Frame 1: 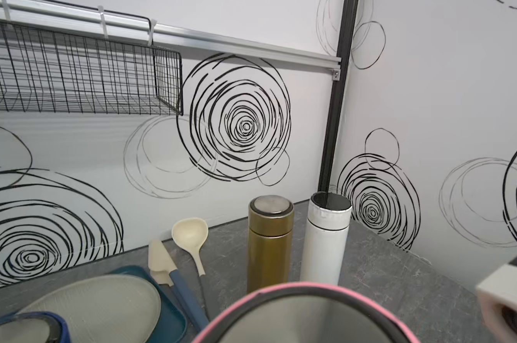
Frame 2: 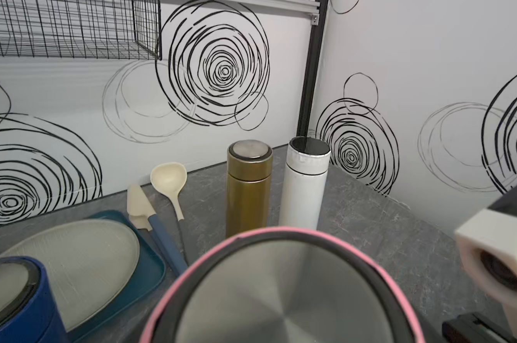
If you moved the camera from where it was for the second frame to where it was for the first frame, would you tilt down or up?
Up.

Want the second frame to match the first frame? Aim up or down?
Up.

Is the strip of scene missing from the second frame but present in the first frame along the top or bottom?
Top.

